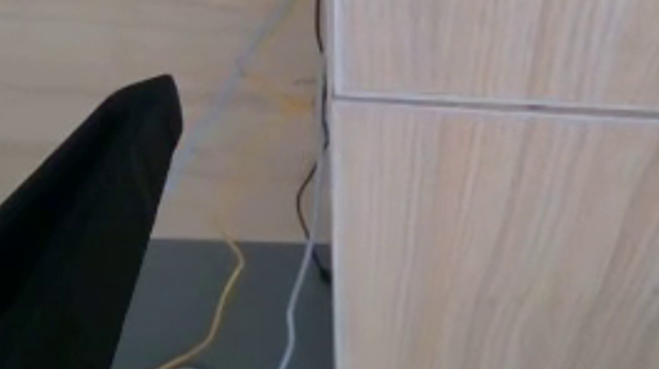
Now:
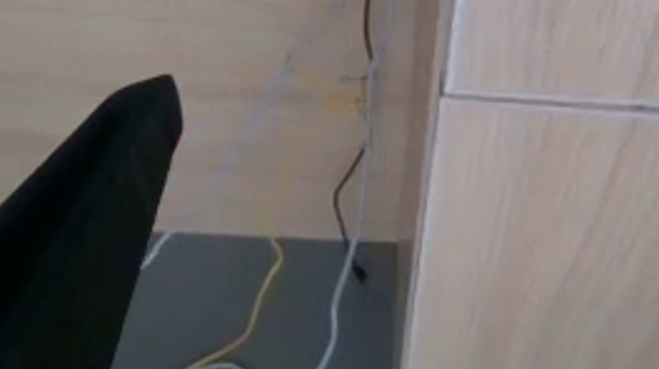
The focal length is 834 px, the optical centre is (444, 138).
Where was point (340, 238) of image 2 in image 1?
[302, 240]
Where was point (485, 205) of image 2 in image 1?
[392, 208]
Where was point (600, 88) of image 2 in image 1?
[492, 88]
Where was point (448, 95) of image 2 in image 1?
[338, 98]
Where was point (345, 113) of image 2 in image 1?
[303, 115]
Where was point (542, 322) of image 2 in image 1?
[468, 325]
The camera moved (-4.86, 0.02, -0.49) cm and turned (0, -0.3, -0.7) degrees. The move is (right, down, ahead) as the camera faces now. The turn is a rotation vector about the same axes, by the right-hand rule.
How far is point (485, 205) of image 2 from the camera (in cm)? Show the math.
Same point in image 1: (392, 208)
Lens distortion: small
Without the rotation = (392, 208) rotated by (0, 0.3, 0.7) degrees = (396, 207)
Parallax in x = 396 - 485 = -89 px
Pixels from centre = 396 - 444 = -48 px
Depth = (focal length * move right - pixels from centre * move ahead) / parallax = (834 * (-4.86) - (-48) * (-0.49)) / (-89) = (-4053.24 - 23.52) / (-89) = -4076.76 / (-89) = 45.8 cm
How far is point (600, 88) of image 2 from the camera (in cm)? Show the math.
Same point in image 1: (492, 88)
Lens distortion: small
Without the rotation = (492, 88) rotated by (0, 0.3, 0.7) degrees = (497, 89)
Parallax in x = 497 - 600 = -103 px
Pixels from centre = 497 - 444 = 53 px
Depth = (focal length * move right - pixels from centre * move ahead) / parallax = (834 * (-4.86) - 53 * (-0.49)) / (-103) = (-4053.24 - (-25.97)) / (-103) = -4027.27 / (-103) = 39.1 cm
